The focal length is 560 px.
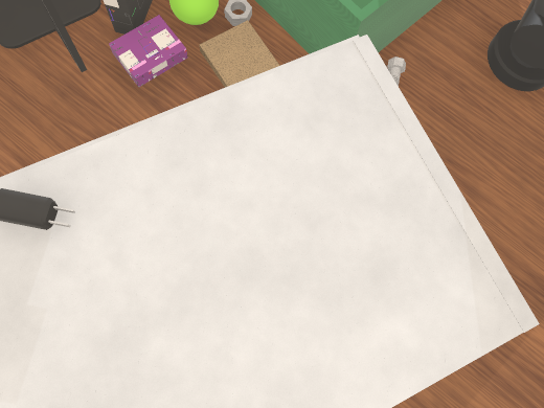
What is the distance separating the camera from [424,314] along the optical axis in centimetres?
48.3

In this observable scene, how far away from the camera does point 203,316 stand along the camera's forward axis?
0.474 m

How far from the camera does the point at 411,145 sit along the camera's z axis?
527mm

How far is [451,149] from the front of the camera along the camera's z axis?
86.4cm

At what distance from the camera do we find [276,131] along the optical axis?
20.65 inches

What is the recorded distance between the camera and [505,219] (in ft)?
2.742

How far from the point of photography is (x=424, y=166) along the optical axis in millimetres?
522

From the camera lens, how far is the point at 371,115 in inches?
21.03

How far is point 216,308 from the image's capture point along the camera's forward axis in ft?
1.563
